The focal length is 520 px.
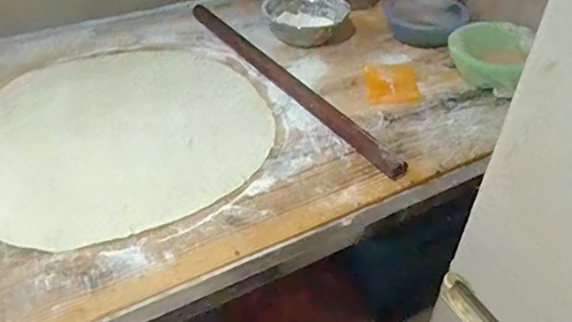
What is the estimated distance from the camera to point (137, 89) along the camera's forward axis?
110.6 cm

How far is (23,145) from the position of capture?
984mm

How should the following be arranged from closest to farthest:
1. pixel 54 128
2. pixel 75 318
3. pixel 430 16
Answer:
pixel 75 318 → pixel 54 128 → pixel 430 16

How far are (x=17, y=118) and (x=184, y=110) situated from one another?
33.3 centimetres

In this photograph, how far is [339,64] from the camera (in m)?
1.128

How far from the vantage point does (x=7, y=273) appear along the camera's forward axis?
2.286 ft

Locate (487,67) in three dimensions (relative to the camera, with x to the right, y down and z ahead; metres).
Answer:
(0.420, -0.195, 1.067)

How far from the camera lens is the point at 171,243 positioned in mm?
743

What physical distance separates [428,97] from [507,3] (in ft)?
1.418

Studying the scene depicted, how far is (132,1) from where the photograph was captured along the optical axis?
1.450 meters

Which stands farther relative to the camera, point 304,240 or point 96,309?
point 304,240

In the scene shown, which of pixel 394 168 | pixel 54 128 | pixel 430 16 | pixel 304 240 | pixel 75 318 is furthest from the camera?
pixel 430 16

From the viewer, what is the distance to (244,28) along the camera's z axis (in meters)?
1.226

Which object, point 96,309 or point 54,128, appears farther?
point 54,128

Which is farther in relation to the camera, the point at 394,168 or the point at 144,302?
the point at 394,168

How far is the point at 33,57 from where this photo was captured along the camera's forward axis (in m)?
1.103

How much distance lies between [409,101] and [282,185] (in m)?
0.350

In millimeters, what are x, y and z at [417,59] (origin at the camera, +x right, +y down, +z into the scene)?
(292, -225, 1138)

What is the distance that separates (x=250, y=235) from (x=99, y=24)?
77.1cm

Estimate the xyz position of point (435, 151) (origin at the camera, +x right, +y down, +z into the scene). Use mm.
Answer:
(264, -17, 905)

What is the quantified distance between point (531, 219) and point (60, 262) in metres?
0.625

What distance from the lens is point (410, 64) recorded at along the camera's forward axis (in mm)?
1119

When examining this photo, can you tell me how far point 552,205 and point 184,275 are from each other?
0.482 metres
